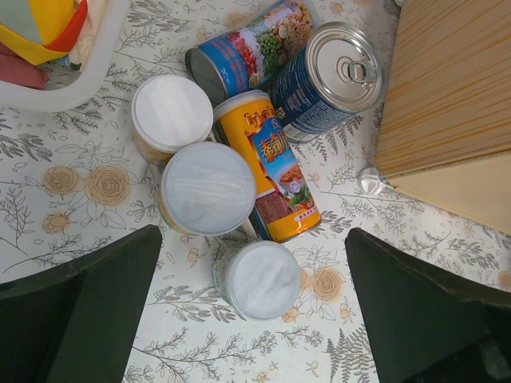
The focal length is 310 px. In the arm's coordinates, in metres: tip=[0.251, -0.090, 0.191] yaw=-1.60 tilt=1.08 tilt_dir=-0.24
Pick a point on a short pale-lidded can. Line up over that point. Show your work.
Short pale-lidded can: pixel (259, 279)
Where the gripper would land: (206, 239)
Gap right in the picture ≈ 0.050 m
Gap up in the picture ≈ -0.034 m
Picture right, in the arm's axes = (cos(yaw), sin(yaw)) = (cos(-1.60), sin(-1.60)) = (-0.029, -1.000)
Picture up, in the arm's axes = (-sin(yaw), cos(yaw)) = (1.000, -0.029)
Move = gap right · picture right + gap up · picture up = 0.050 · (-0.029, -1.000) + (-0.034) · (1.000, -0.029) = (-0.035, -0.049) m
Goal = tip + move = (0.251, -0.090) + (-0.035, -0.049) = (0.216, -0.139) m
Length of the move = √((-0.035)² + (-0.049)²) = 0.060 m
Lined up already (within 0.02 m)? 0.060 ≥ 0.02, so no
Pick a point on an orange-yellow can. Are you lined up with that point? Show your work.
Orange-yellow can: pixel (275, 179)
Where the gripper would land: (206, 239)
Gap right in the picture ≈ 0.068 m
Gap up in the picture ≈ 0.056 m
Picture right, in the arm's axes = (cos(yaw), sin(yaw)) = (cos(-1.60), sin(-1.60)) = (-0.029, -1.000)
Picture up, in the arm's axes = (-sin(yaw), cos(yaw)) = (1.000, -0.029)
Move = gap right · picture right + gap up · picture up = 0.068 · (-0.029, -1.000) + 0.056 · (1.000, -0.029) = (0.054, -0.070) m
Goal = tip + move = (0.251, -0.090) + (0.054, -0.070) = (0.305, -0.160) m
Length of the move = √(0.054² + (-0.070)²) = 0.088 m
Lined up (within 0.02 m)? 0.088 ≥ 0.02, so no
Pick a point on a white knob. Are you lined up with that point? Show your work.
White knob: pixel (369, 179)
Where the gripper would land: (206, 239)
Gap right in the picture ≈ 0.219 m
Gap up in the picture ≈ 0.077 m
Picture right, in the arm's axes = (cos(yaw), sin(yaw)) = (cos(-1.60), sin(-1.60)) = (-0.029, -1.000)
Picture up, in the arm's axes = (-sin(yaw), cos(yaw)) = (1.000, -0.029)
Move = gap right · picture right + gap up · picture up = 0.219 · (-0.029, -1.000) + 0.077 · (1.000, -0.029) = (0.071, -0.221) m
Goal = tip + move = (0.251, -0.090) + (0.071, -0.221) = (0.322, -0.311) m
Length of the move = √(0.071² + (-0.221)²) = 0.232 m
Lined up (within 0.02 m)? 0.232 ≥ 0.02, so no
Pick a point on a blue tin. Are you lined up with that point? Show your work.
Blue tin: pixel (331, 76)
Where the gripper would land: (206, 239)
Gap right in the picture ≈ 0.102 m
Gap up in the picture ≈ 0.143 m
Picture right, in the arm's axes = (cos(yaw), sin(yaw)) = (cos(-1.60), sin(-1.60)) = (-0.029, -1.000)
Picture up, in the arm's axes = (-sin(yaw), cos(yaw)) = (1.000, -0.029)
Move = gap right · picture right + gap up · picture up = 0.102 · (-0.029, -1.000) + 0.143 · (1.000, -0.029) = (0.140, -0.106) m
Goal = tip + move = (0.251, -0.090) + (0.140, -0.106) = (0.391, -0.196) m
Length of the move = √(0.140² + (-0.106)²) = 0.176 m
Lined up (within 0.02 m)? 0.176 ≥ 0.02, so no
